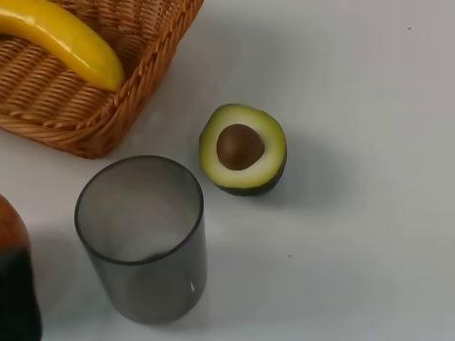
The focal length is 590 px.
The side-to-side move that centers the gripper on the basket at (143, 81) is 0.077 metres left.
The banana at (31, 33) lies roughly 0.431 metres from the fingertips.
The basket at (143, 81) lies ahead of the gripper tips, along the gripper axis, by 0.308 metres.
